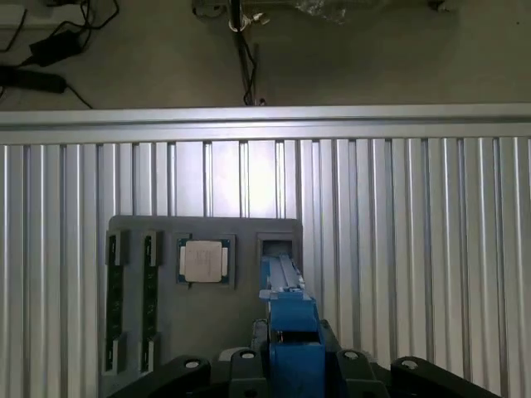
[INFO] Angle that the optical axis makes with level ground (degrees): 88
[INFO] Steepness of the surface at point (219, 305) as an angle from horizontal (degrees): 1
